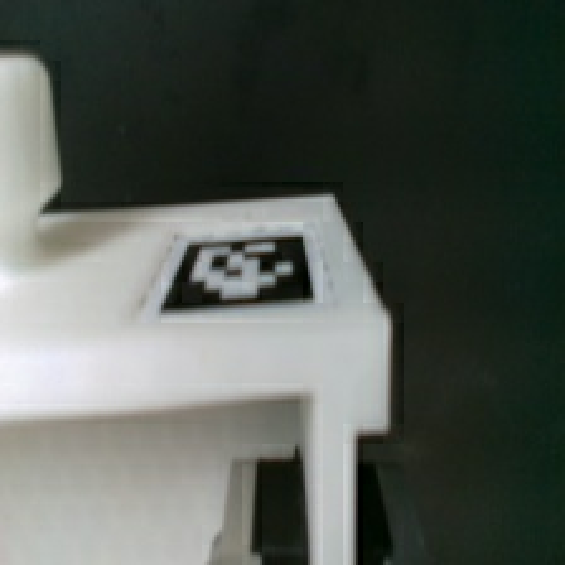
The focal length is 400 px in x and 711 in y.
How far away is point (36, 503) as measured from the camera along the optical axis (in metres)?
0.074

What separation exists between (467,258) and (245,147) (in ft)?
0.261

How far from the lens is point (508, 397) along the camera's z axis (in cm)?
15.1

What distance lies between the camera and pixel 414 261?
0.455 ft

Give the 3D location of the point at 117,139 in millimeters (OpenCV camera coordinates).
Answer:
(-54, -25, 127)

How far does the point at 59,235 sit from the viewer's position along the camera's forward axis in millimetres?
73

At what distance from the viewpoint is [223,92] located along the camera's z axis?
125 millimetres

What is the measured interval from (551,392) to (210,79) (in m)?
0.140

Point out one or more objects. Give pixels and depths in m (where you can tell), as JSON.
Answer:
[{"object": "tray", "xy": [152, 341], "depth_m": 0.044}, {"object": "tag", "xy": [248, 268]}]

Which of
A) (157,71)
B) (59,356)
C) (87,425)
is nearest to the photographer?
(59,356)

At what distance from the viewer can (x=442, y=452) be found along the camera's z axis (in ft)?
0.507

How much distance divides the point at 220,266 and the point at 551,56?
127 millimetres

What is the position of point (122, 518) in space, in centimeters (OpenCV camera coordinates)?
(-3.1, 2.6, 7.6)

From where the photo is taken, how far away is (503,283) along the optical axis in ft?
0.465

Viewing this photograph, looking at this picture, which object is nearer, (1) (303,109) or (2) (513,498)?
(1) (303,109)

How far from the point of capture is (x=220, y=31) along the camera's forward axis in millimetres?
122

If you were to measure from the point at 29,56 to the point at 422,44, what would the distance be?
12.1cm

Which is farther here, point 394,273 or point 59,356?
point 394,273
